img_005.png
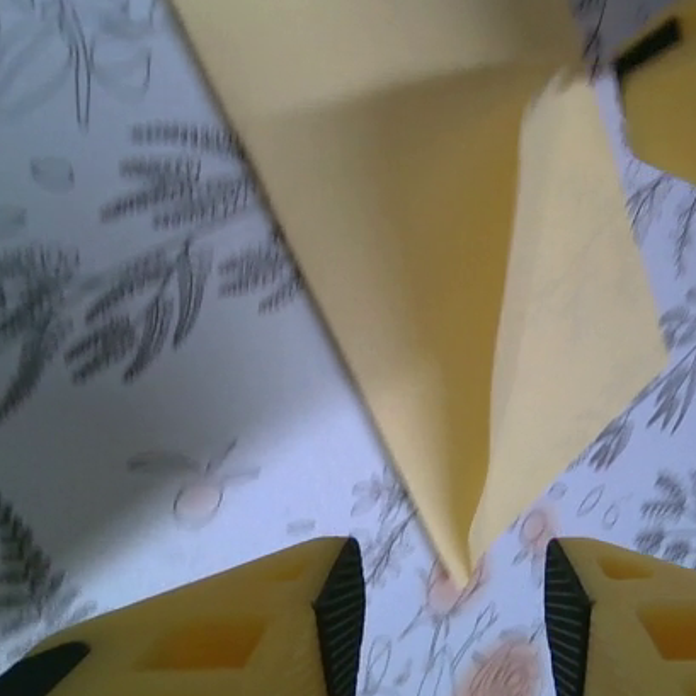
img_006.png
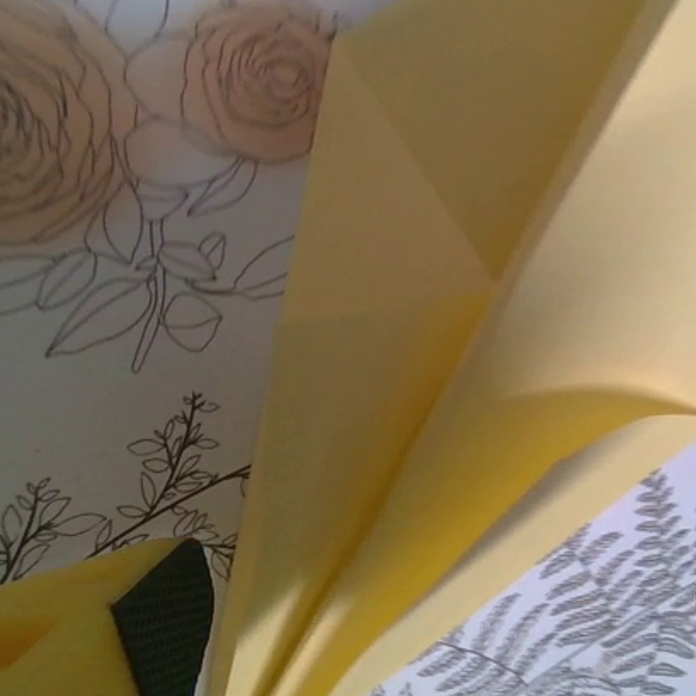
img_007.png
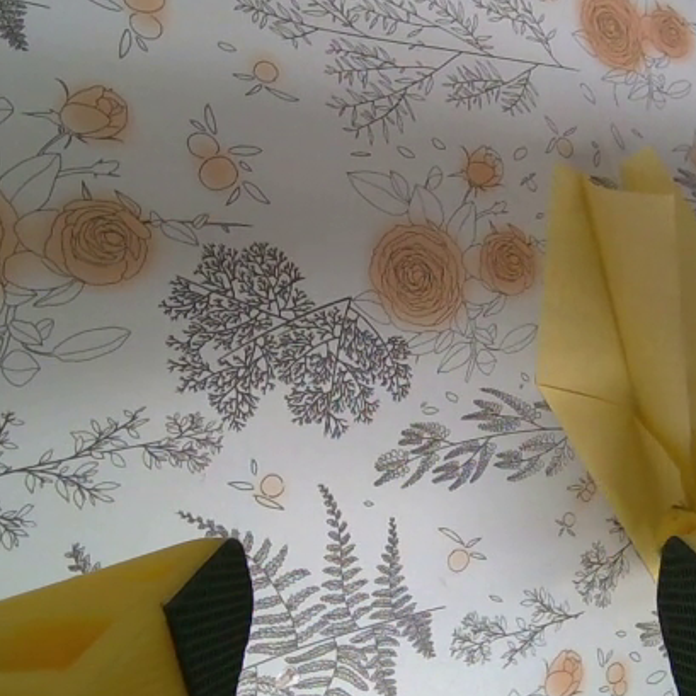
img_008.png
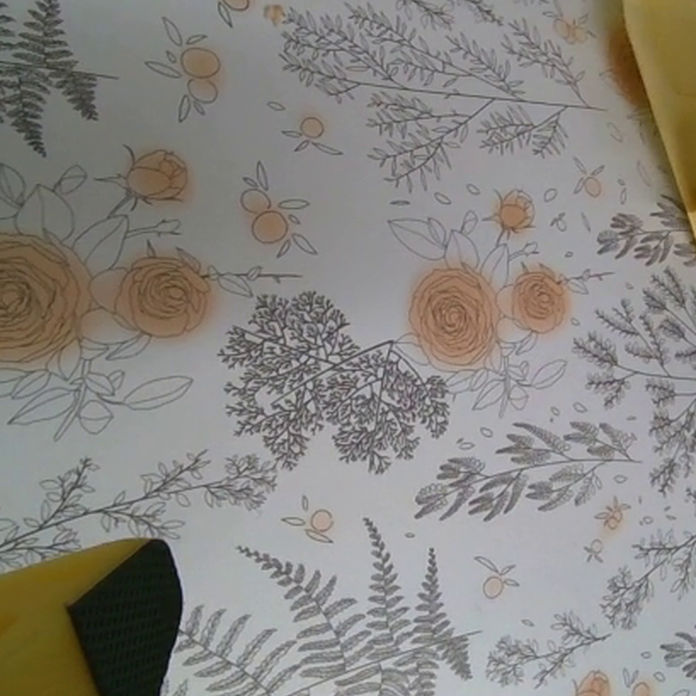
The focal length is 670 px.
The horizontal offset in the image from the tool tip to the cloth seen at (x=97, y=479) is 10.4 cm left.
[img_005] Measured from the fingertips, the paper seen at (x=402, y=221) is 7.3 cm away.
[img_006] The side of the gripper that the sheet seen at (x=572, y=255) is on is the right.
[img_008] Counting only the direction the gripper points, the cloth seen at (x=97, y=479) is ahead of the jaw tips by 8.6 cm.
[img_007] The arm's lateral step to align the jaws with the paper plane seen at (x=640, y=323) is 8.3 cm right.
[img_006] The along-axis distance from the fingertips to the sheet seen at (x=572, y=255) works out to 3.1 cm.
